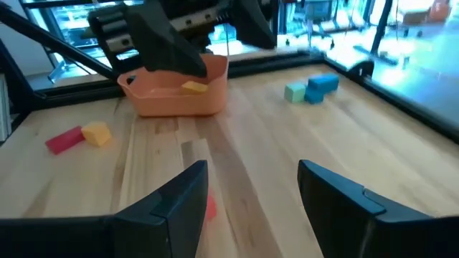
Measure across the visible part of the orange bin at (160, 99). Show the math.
Actual size ≈ 19.3 cm
Opposite edges: (121, 87), (227, 83)
Size in pixels = √((227 − 121)² + (87 − 83)²) = 106 px
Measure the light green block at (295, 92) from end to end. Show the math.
Actual size ≈ 4.2 cm
Opposite edges: (284, 92), (305, 92)
Size in pixels = 305 − 284 = 21 px
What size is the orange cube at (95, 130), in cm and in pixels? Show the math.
Actual size ≈ 4.3 cm
Opposite edges: (91, 122), (102, 145)
Size in pixels = √((102 − 91)² + (145 − 122)²) = 25 px
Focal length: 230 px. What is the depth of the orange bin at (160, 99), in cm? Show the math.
Depth = focal length × actual size ÷ size in pixels = 230 × 19.3 ÷ 106 = 41.9 cm
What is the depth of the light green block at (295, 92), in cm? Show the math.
Depth = focal length × actual size ÷ size in pixels = 230 × 4.2 ÷ 21 = 46.0 cm
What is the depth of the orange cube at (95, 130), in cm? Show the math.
Depth = focal length × actual size ÷ size in pixels = 230 × 4.3 ÷ 25 = 39.6 cm
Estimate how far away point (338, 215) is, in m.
0.072
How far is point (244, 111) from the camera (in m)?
0.468
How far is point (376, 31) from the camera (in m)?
3.021
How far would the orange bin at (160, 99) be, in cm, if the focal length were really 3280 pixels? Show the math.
Depth = focal length × actual size ÷ size in pixels = 3280 × 19.3 ÷ 106 = 597.2 cm
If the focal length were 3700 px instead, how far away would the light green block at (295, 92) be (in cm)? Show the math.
Depth = focal length × actual size ÷ size in pixels = 3700 × 4.2 ÷ 21 = 740.0 cm
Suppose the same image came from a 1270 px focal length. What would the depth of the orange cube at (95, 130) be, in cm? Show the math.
Depth = focal length × actual size ÷ size in pixels = 1270 × 4.3 ÷ 25 = 218.4 cm
